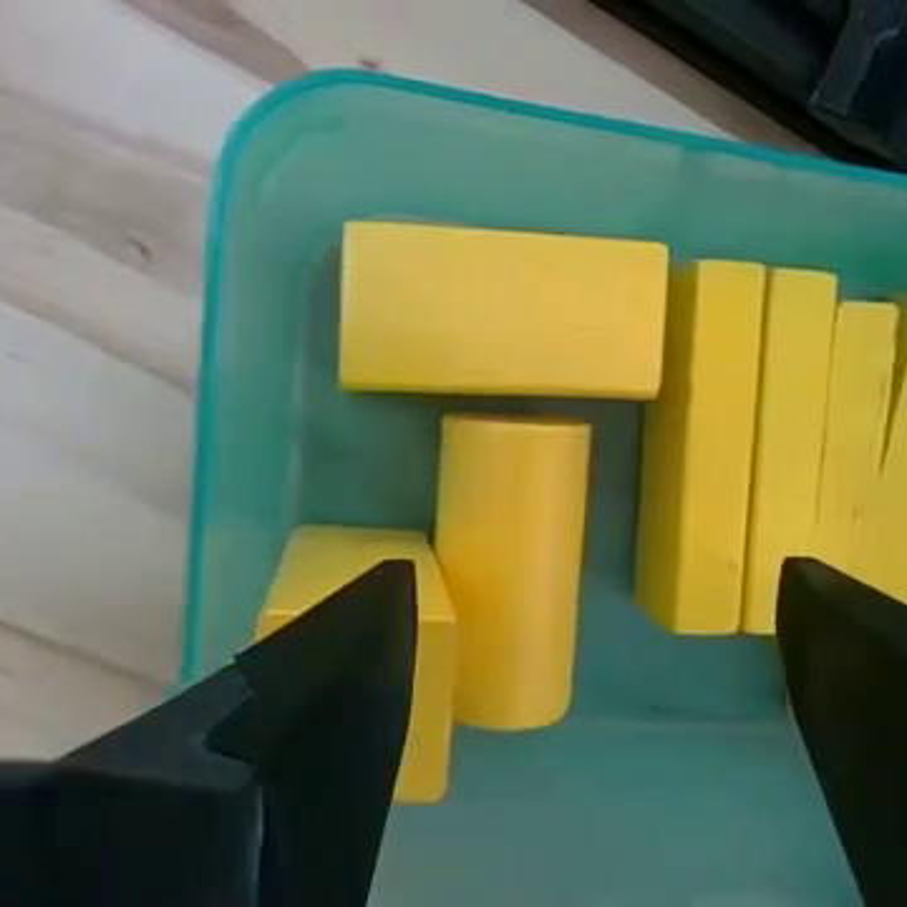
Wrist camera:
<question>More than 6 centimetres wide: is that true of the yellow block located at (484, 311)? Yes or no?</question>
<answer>no</answer>
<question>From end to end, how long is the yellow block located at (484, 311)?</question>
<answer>5.7 centimetres</answer>
